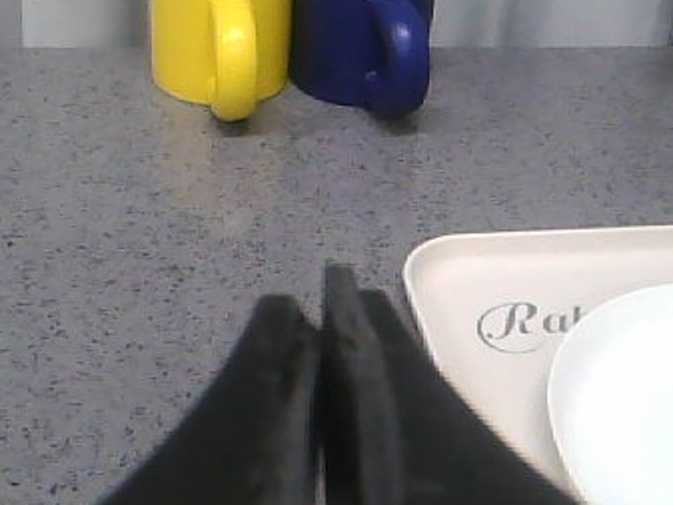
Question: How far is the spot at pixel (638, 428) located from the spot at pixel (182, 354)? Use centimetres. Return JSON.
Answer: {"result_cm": 18.0}

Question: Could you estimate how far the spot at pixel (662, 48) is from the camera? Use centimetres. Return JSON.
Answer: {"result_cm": 69.8}

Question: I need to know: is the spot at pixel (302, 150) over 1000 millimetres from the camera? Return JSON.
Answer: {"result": false}

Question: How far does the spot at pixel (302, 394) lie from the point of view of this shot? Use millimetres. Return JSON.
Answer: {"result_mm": 100}

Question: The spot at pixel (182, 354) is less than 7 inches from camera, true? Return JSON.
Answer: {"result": false}

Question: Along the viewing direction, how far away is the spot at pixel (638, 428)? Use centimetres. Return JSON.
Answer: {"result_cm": 38.9}

